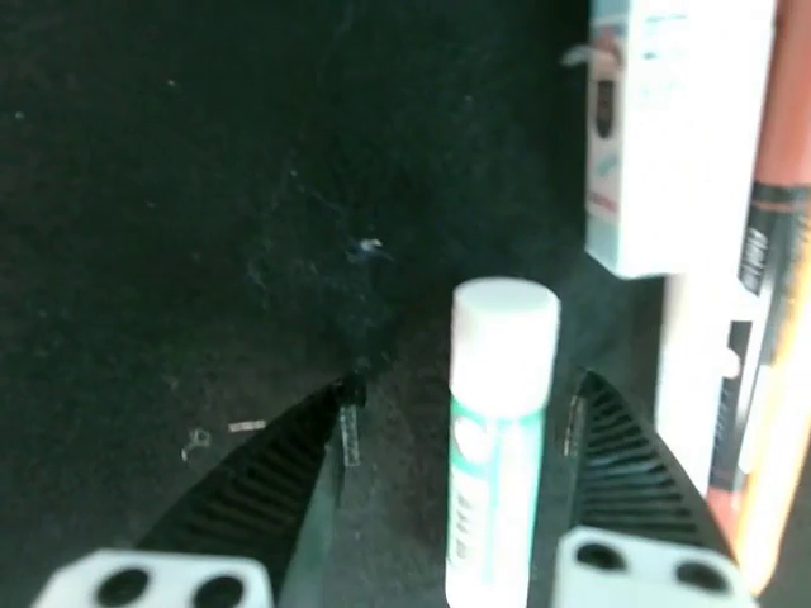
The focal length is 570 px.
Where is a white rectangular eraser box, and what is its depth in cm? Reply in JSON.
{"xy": [672, 126], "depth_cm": 11.0}
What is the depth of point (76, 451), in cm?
14.7
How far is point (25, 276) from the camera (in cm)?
13.0
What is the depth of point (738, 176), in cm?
11.6
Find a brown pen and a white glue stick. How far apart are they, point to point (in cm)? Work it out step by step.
Brown pen: at (776, 242), depth: about 12.1 cm
White glue stick: at (501, 367), depth: about 12.2 cm
Offset across the image: about 6.3 cm
Depth offset = 12.2 - 12.1 = 0.1 cm
Straight-line distance = sqrt(offset across the image^2 + depth offset^2) = sqrt(6.3^2 + 0.1^2) = 6.3 cm
